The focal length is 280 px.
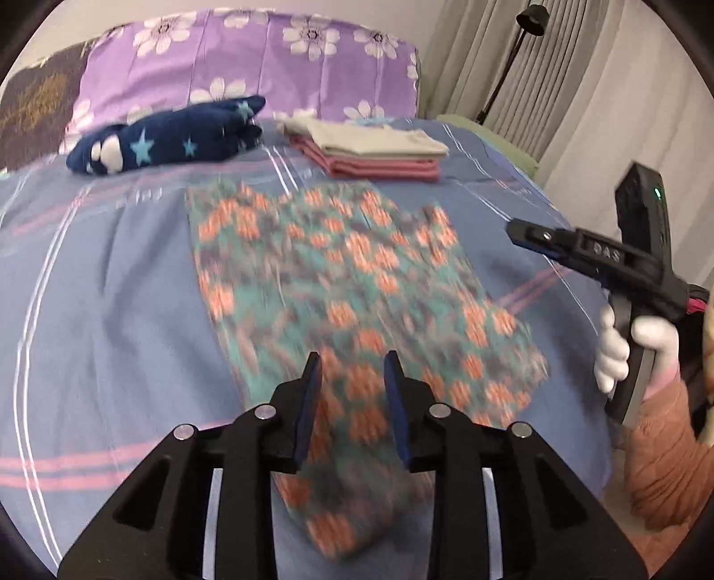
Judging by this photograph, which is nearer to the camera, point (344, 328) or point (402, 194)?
point (344, 328)

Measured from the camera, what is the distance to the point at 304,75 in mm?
786

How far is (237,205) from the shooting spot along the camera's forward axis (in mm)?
219

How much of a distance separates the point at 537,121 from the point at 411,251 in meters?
1.143

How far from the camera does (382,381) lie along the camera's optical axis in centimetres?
15.0

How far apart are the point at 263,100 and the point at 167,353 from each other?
0.466 m

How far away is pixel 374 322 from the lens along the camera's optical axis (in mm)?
179

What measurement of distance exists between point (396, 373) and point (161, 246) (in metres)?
0.220

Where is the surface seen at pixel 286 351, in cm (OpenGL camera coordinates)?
(-3.8, -3.4, -14.8)

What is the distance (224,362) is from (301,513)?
0.098m

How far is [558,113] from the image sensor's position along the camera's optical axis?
0.706 m

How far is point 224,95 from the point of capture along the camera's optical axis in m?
0.678

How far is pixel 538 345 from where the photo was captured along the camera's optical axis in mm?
234

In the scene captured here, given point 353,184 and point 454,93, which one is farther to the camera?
point 454,93

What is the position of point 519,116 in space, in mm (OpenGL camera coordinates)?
(727, 769, -874)

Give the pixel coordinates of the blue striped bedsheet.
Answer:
[101,286]

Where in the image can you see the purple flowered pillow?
(249,57)

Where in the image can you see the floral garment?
(352, 286)

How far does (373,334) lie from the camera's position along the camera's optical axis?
173 mm

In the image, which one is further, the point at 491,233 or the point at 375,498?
the point at 491,233
